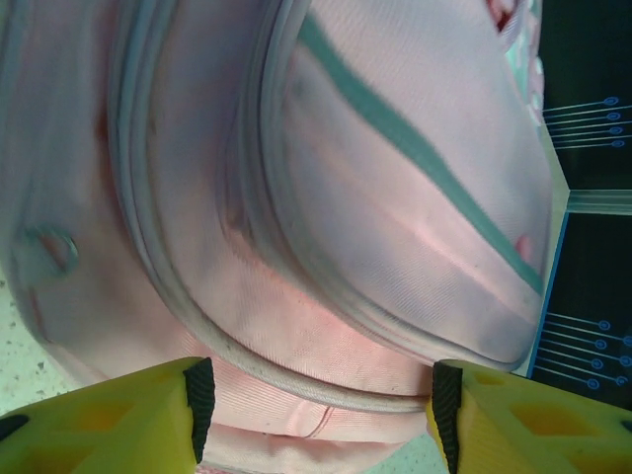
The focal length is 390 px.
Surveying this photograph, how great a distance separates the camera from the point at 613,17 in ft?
1.560

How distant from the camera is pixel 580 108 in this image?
0.620 m

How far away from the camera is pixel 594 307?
0.734 metres

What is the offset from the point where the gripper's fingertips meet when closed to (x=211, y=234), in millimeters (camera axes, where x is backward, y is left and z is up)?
(-33, 35, 35)

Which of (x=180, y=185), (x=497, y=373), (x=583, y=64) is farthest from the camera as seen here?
(x=583, y=64)

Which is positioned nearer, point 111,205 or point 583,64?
point 111,205

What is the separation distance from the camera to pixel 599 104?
0.599 m

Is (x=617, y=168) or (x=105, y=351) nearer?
(x=105, y=351)

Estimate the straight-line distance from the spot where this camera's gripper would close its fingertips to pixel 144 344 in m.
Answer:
0.073

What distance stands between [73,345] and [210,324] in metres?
0.052

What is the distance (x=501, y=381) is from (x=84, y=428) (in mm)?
78

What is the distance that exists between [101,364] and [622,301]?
0.872 meters

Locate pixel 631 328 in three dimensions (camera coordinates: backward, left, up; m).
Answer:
(-0.688, -0.571, -0.166)

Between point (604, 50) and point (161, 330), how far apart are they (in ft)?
2.151

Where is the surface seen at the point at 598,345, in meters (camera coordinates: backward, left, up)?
(-0.705, -0.525, -0.202)

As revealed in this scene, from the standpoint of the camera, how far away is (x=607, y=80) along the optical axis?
0.557 metres

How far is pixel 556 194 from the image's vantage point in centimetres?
73.9

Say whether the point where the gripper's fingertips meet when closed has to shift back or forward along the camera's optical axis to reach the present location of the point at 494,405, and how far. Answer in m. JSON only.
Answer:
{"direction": "back", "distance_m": 0.026}

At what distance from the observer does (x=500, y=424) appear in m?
0.061

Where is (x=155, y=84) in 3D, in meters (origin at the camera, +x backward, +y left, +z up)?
(-0.117, 0.049, 0.047)

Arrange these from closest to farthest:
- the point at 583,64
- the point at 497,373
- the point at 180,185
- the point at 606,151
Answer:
the point at 497,373 → the point at 180,185 → the point at 583,64 → the point at 606,151

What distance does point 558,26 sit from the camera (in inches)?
20.05

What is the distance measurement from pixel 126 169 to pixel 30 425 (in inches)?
3.12

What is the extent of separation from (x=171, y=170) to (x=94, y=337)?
6.6 cm

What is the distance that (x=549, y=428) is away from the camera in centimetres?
7.0

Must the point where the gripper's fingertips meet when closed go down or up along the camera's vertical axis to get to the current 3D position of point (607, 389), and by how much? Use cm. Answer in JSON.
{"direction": "down", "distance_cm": 23.6}
